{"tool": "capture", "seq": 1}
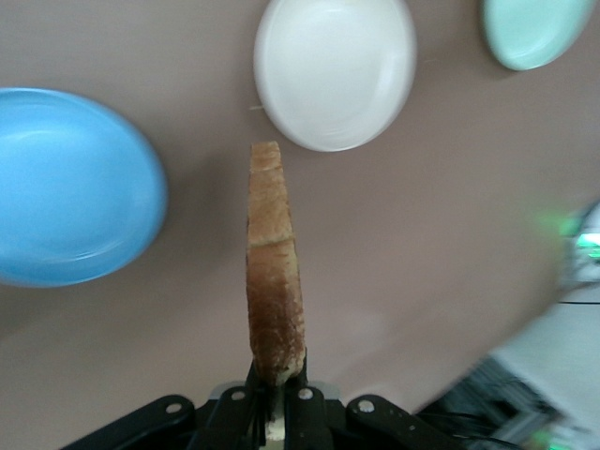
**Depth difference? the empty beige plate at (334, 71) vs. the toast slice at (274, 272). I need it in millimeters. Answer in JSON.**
{"value_mm": 329}

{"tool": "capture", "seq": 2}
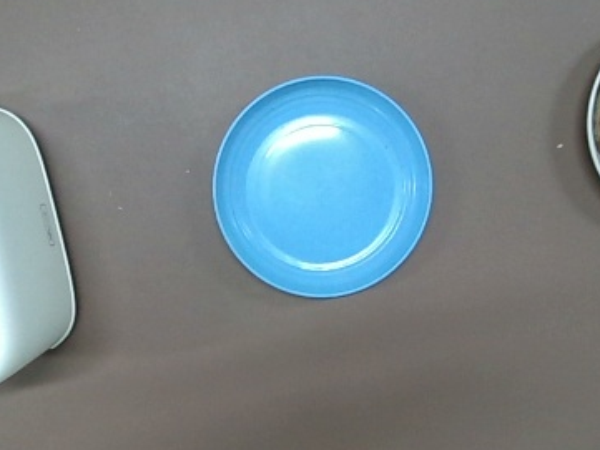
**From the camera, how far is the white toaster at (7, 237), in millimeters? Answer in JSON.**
{"value_mm": 469}

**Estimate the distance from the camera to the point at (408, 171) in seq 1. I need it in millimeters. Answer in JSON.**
{"value_mm": 562}

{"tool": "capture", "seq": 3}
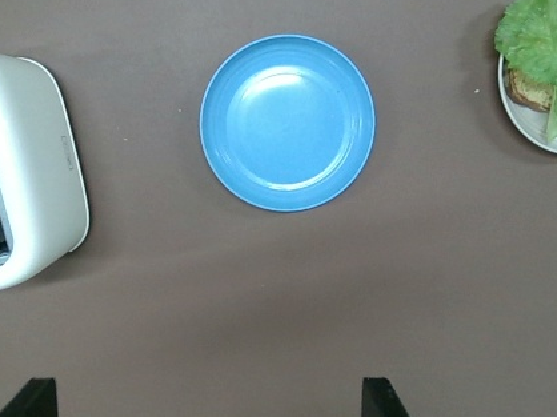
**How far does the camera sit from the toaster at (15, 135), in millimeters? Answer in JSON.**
{"value_mm": 442}

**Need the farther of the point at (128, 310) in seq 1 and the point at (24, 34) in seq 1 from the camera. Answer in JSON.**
{"value": "point at (128, 310) in seq 1"}

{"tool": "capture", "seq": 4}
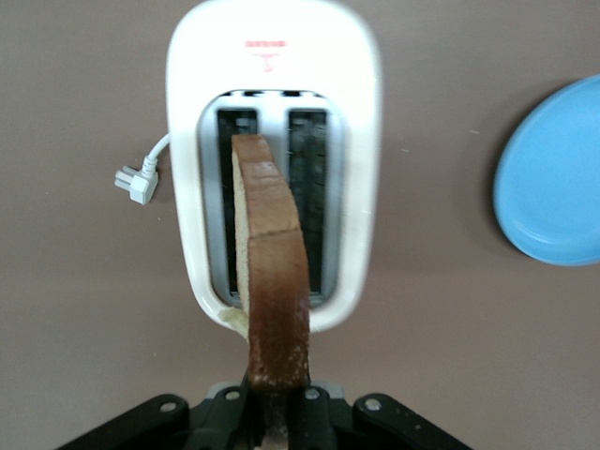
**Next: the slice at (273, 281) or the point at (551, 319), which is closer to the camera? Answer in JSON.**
{"value": "slice at (273, 281)"}

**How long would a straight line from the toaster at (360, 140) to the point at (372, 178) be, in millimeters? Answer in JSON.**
{"value_mm": 27}

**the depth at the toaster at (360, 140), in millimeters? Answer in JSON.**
{"value_mm": 219}

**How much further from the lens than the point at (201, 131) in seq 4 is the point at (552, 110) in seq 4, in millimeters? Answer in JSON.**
{"value_mm": 137}

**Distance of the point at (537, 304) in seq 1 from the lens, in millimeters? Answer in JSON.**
{"value_mm": 901}

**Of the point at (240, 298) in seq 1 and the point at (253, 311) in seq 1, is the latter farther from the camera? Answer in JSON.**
{"value": false}

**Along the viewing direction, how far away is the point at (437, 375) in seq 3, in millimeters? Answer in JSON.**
{"value_mm": 678}

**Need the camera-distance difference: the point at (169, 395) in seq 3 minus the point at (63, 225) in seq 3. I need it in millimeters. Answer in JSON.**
{"value_mm": 143}

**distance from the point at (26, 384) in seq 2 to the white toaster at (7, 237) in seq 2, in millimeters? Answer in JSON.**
{"value_mm": 211}

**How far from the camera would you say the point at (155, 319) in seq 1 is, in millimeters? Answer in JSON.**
{"value_mm": 479}

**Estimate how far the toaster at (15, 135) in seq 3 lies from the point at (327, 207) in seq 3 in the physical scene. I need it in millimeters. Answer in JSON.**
{"value_mm": 353}

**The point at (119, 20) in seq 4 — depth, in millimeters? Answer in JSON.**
{"value_mm": 331}

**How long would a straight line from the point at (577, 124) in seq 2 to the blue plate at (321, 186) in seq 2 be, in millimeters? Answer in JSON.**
{"value_mm": 247}

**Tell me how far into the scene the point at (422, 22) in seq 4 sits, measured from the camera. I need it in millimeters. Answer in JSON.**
{"value_mm": 334}

